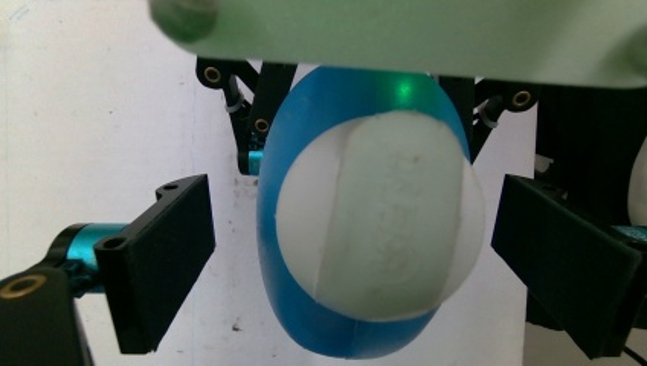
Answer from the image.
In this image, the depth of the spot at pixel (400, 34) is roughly 0.042 m.
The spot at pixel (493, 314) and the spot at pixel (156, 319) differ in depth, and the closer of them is the spot at pixel (156, 319).
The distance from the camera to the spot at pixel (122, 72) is 0.299 m.
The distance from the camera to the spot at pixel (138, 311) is 0.068 m.
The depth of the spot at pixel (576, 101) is 0.401 m.
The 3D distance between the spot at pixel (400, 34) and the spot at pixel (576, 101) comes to 0.476 m.
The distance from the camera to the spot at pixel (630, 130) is 0.381 m.
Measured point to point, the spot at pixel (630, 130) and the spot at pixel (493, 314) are 0.289 m apart.
